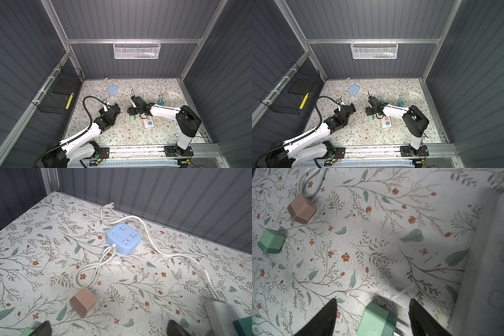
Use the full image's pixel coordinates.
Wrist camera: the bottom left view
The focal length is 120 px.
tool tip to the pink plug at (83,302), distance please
It measures 15.9 centimetres.
